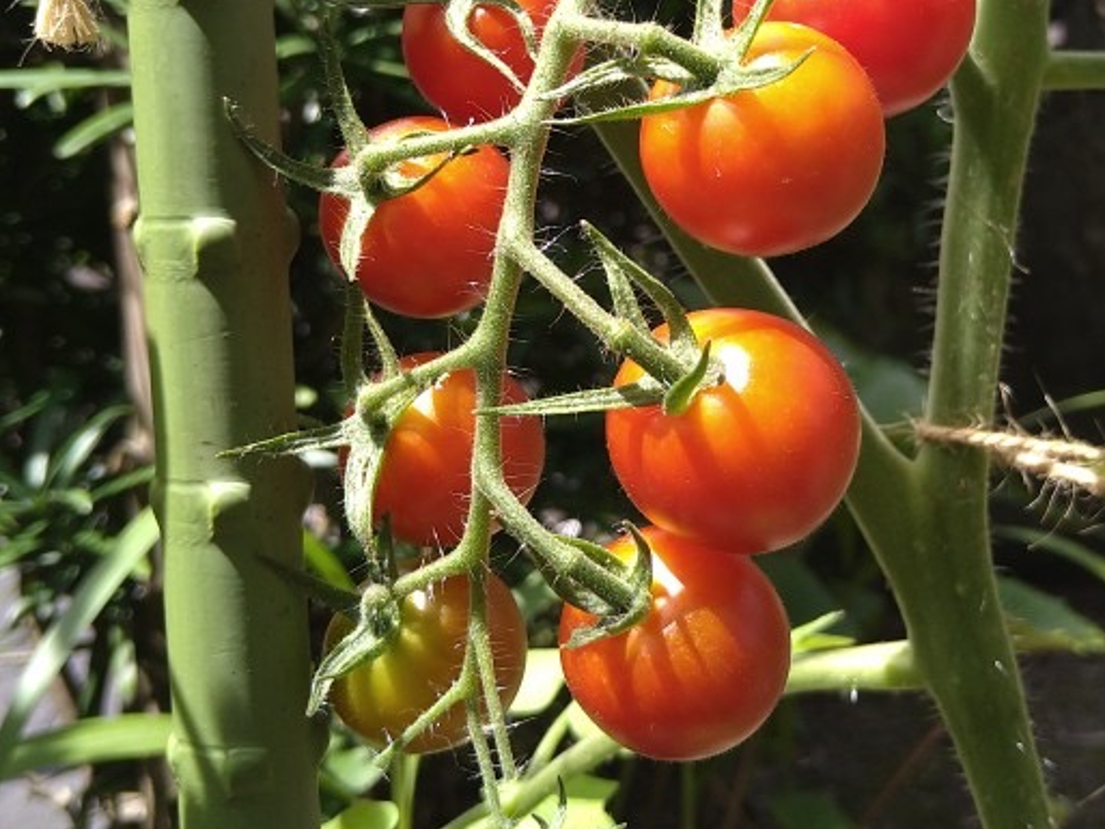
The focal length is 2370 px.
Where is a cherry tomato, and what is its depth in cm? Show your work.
Location: (742, 438)
Edges: (642, 513), (838, 362)
Apparent size = sqrt((838 - 642)^2 + (513 - 362)^2) = 247 px
Real size ≈ 2.8 cm
Distance from the camera = focal length * real size / apparent size = 2370 * 2.8 / 247 = 26.9 cm
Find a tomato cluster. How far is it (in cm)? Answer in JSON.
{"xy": [675, 403], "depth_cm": 26.2}
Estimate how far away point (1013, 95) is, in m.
0.330
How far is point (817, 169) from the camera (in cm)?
26.5
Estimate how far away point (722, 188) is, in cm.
26.5
